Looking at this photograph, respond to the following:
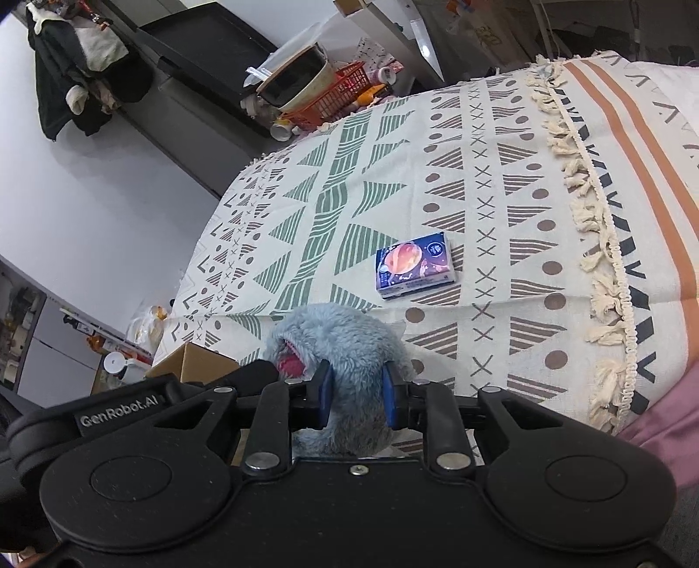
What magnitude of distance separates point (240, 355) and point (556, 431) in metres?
0.424

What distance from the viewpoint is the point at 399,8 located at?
663mm

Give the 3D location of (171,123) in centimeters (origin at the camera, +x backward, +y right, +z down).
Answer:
(-122.7, -89.5, -78.4)

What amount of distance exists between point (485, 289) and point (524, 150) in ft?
0.603

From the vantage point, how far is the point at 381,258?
319 millimetres

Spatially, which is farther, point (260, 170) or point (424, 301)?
point (260, 170)

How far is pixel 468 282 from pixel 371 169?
0.225 meters

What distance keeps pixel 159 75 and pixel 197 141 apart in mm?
417

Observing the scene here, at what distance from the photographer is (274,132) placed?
0.808 metres

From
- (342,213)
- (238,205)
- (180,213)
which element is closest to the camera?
(342,213)

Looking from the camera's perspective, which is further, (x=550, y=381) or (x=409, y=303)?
(x=409, y=303)

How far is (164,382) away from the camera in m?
0.106

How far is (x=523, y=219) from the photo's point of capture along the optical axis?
282 mm

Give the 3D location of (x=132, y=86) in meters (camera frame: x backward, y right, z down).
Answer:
(-0.918, -0.945, -0.839)

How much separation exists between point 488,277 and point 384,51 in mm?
794

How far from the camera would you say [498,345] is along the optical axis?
23.7cm

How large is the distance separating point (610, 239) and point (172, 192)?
5.860 ft

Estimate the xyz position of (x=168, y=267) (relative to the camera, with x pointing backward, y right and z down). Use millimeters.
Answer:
(-1443, -958, -101)

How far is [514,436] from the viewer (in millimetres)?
61

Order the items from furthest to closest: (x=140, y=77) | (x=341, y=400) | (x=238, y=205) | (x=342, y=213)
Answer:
1. (x=140, y=77)
2. (x=238, y=205)
3. (x=342, y=213)
4. (x=341, y=400)

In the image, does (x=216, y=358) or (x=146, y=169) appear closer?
(x=216, y=358)

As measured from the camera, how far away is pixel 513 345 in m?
0.228

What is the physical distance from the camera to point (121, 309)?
1.212 meters
